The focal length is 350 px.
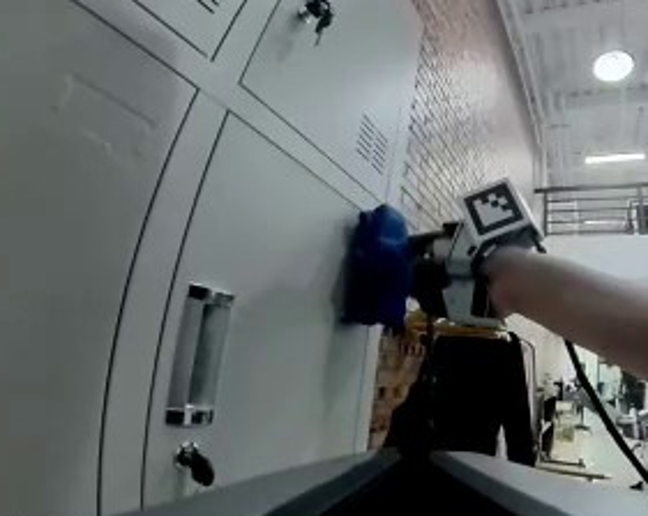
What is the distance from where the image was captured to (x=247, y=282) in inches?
12.15

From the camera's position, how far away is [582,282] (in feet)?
0.88

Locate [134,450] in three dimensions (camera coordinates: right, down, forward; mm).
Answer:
(-138, 129, 220)

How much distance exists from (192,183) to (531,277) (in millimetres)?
314

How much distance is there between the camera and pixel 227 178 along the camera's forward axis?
29.8 centimetres

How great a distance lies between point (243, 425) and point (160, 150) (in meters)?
0.23

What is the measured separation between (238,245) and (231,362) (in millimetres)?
98

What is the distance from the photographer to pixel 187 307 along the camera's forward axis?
0.871 feet

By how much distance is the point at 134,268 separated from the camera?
23.7 centimetres

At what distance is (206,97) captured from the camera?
0.28 meters

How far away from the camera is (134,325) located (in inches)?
9.19

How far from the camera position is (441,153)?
1783mm

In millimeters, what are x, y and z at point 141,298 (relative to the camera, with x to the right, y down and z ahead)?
(-127, 26, 240)

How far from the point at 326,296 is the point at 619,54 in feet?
16.57

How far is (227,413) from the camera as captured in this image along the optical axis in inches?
11.02

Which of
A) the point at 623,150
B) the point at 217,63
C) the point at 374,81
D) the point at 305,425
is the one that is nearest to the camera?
the point at 217,63

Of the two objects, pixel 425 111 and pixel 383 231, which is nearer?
pixel 383 231

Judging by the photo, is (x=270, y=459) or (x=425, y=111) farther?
(x=425, y=111)

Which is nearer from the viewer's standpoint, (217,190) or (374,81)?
(217,190)

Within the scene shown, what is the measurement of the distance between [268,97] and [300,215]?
11.9 centimetres

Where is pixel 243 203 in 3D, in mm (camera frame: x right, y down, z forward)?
(-70, -47, 310)

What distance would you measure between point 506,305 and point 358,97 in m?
0.33

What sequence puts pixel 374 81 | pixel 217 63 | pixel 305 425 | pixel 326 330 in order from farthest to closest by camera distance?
pixel 374 81
pixel 326 330
pixel 305 425
pixel 217 63
